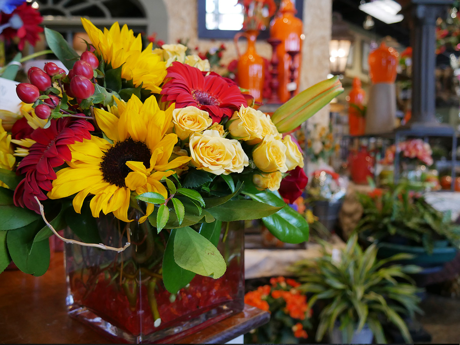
- The red gerbera daisy at (47, 158) further away than the candle holder at (274, 71)? Reply YES or NO.
- NO.
- Identify the one closer to the camera: the red gerbera center at (202, 91) or the twig. Answer in a sentence.
- Of the red gerbera center at (202, 91) and the twig, the camera is closer to the twig.
- Okay, the sunflower at (121, 159) versus the orange vase at (250, 66): which one's closer to the camera? Answer in a sentence.
- In this photo, of the sunflower at (121, 159) and the orange vase at (250, 66), the one closer to the camera is the sunflower.
- Need the farther of pixel (354, 286) and pixel (294, 112) from the camera. Answer in a sentence.
- Between pixel (354, 286) and pixel (294, 112), the object deeper in the scene is pixel (354, 286).
- what is distance of pixel (363, 276) to the camera
[mm] Answer in a sentence.
- The camera is separated from pixel (363, 276) by 1611 millimeters.
- Depth to pixel (173, 34), please. [mm] Answer in a sentence.
- Pixel (173, 34) is at a depth of 2183 millimeters.
- distance the twig at (82, 243) and the sunflower at (121, 159)
[mm] Answer in a sentence.
- Going straight from the twig at (82, 243) to the sunflower at (121, 159) covers 81 millimeters.
